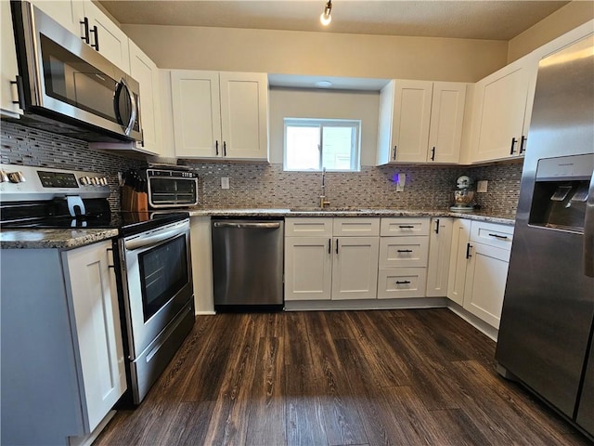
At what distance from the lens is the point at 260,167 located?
266 cm

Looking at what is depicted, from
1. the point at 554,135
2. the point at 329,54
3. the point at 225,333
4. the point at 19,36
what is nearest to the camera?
the point at 19,36

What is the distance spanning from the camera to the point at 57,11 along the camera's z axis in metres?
1.18

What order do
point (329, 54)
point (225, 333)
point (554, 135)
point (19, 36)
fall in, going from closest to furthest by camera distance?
point (19, 36) < point (554, 135) < point (225, 333) < point (329, 54)

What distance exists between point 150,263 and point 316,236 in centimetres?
129

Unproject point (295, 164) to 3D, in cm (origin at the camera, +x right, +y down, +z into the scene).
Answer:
(-2, -64, 279)

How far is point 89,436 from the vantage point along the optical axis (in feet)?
3.66

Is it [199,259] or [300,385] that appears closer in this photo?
[300,385]

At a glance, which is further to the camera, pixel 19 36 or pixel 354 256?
pixel 354 256

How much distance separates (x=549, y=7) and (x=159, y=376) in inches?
154

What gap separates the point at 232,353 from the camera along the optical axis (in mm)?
1719

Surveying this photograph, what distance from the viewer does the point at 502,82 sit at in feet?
6.82

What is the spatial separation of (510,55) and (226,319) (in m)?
3.71

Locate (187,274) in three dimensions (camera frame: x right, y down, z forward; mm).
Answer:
(-854, 404, 1979)

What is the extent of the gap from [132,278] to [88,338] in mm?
290

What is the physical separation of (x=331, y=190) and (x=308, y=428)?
2.07m

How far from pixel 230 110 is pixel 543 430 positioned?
2.87 metres

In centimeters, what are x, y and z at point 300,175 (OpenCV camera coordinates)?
(3, -51, 271)

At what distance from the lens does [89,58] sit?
131cm

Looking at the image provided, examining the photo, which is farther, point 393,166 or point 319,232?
point 393,166

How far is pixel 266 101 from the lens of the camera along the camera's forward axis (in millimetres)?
2297

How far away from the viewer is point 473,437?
115cm

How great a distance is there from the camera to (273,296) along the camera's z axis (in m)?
2.27
